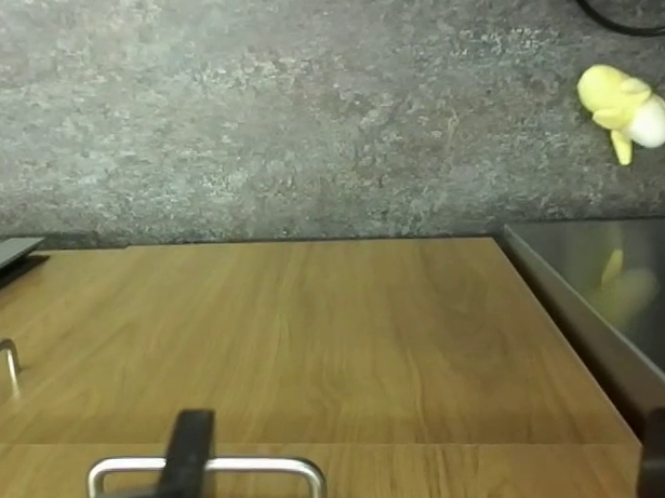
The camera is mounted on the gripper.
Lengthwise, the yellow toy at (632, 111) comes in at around 11.3 centimetres.
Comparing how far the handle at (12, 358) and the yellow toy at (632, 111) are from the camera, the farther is the yellow toy.
